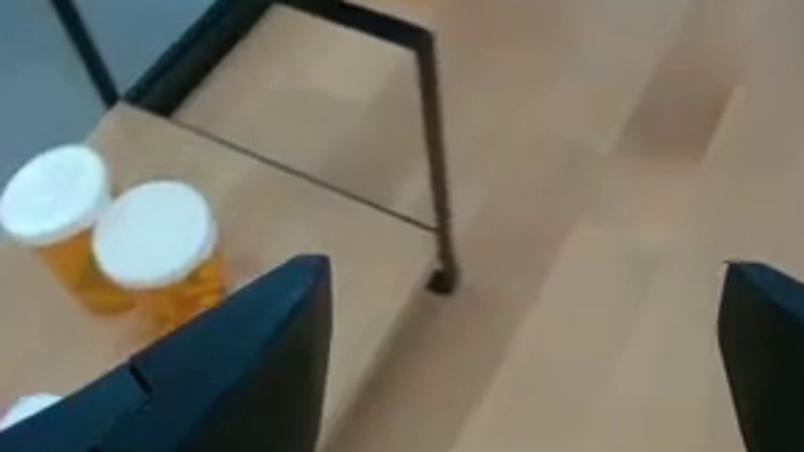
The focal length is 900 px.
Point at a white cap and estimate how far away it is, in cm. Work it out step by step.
Location: (153, 228)
Edges: (97, 263), (206, 209)
Apparent size = √((206 − 97)² + (263 − 209)²) = 122 px
True size ≈ 4.5 cm
Distance = focal length × true size / apparent size = 900 × 4.5 / 122 = 33.2 cm
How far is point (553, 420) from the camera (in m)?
0.412
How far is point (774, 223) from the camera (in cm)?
47.4
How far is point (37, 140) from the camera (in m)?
1.635
